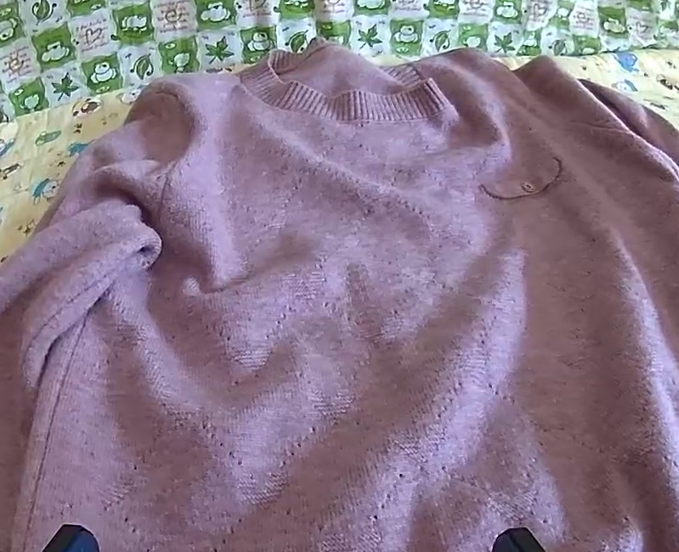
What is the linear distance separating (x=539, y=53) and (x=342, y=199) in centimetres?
39.5

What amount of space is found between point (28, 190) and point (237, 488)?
32.0 centimetres

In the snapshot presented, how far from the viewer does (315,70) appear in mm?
449

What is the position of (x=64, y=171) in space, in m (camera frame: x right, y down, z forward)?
(-0.221, -0.095, 0.387)

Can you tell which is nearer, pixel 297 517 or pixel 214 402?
pixel 297 517

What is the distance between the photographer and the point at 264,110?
1.397ft

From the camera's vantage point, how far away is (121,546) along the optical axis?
0.588 feet

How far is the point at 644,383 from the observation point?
0.227 meters

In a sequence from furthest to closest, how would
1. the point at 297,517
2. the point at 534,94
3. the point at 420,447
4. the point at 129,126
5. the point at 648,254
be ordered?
the point at 534,94 → the point at 129,126 → the point at 648,254 → the point at 420,447 → the point at 297,517

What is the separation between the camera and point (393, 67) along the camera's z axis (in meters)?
0.483

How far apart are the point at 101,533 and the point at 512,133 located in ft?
1.362

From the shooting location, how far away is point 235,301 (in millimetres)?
278

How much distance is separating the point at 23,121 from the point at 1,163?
6.6 cm

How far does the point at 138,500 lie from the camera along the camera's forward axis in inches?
7.69

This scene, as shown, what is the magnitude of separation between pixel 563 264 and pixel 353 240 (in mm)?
142

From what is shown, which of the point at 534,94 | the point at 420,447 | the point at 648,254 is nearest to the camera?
the point at 420,447

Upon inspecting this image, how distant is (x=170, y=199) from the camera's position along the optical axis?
30.9 centimetres

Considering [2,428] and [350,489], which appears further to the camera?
[2,428]

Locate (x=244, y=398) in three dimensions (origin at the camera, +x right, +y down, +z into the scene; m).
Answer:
(-0.043, 0.055, 0.232)

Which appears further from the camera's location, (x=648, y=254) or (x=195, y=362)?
(x=648, y=254)

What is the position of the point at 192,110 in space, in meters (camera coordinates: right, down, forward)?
(-0.104, -0.125, 0.364)

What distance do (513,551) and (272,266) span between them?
0.238 meters

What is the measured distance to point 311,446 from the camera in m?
0.226
